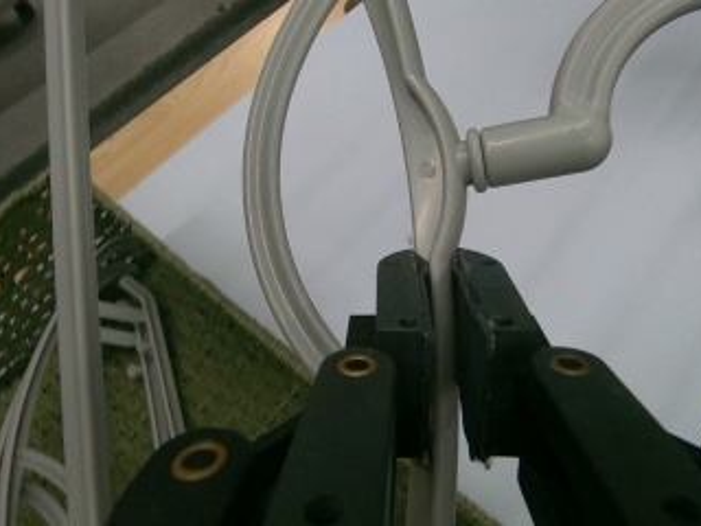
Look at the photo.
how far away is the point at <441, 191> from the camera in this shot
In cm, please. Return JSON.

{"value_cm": 9.2}

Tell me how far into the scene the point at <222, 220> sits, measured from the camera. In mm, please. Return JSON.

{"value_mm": 432}

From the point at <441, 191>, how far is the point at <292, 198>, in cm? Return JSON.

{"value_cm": 35.2}

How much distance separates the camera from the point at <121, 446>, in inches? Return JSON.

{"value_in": 13.7}

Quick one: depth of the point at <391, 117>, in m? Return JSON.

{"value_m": 0.464}

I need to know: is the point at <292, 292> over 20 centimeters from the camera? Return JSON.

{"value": false}

